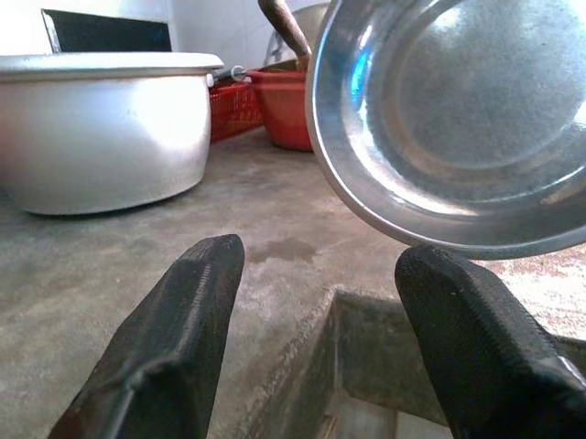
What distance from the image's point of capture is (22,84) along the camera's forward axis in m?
0.248

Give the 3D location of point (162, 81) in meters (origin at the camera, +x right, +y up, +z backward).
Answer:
(-0.104, 0.106, -0.290)

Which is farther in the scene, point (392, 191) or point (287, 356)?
point (392, 191)

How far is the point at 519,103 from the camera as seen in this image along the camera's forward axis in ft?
0.559

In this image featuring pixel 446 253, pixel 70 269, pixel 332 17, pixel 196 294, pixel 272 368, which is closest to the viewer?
pixel 196 294

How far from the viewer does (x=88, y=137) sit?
0.909ft

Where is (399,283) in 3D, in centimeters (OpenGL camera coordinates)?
(2.9, -1.9, -10.4)

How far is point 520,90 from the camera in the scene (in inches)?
6.69

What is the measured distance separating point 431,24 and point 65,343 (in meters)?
0.235

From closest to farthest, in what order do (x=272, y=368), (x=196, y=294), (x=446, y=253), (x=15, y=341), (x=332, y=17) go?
(x=196, y=294) < (x=446, y=253) < (x=272, y=368) < (x=15, y=341) < (x=332, y=17)

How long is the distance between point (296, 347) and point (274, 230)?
0.125 meters

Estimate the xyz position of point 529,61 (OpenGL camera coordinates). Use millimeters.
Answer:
(105, 70, -167)

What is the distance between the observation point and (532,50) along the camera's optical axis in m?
0.166

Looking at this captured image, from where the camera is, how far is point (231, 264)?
0.093 metres

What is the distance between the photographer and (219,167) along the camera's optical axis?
460 millimetres

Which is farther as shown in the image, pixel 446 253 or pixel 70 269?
pixel 70 269

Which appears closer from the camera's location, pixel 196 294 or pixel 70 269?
pixel 196 294

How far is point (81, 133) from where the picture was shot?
0.896 feet

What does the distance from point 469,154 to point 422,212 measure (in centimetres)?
3.6

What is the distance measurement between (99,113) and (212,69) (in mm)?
112

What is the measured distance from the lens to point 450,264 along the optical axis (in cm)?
8.2

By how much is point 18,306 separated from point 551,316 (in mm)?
266

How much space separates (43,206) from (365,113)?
267 mm
